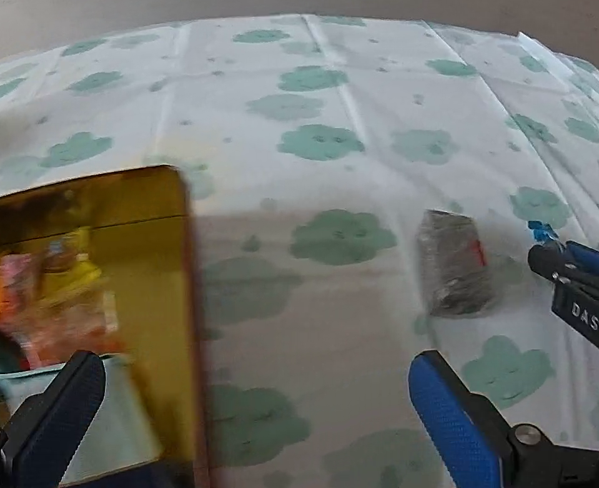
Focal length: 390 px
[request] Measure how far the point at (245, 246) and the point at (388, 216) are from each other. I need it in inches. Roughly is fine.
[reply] approx. 4 inches
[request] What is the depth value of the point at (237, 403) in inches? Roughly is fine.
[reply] approx. 7 inches
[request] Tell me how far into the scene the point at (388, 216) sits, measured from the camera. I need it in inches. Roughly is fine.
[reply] approx. 10 inches
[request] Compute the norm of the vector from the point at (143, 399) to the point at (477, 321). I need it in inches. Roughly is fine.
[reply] approx. 8 inches
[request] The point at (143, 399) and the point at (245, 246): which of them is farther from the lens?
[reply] the point at (245, 246)
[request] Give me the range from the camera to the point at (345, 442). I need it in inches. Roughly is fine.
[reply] approx. 7 inches
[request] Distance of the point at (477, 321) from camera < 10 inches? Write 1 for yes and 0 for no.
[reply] 1
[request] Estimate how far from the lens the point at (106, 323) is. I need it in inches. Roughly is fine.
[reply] approx. 7 inches
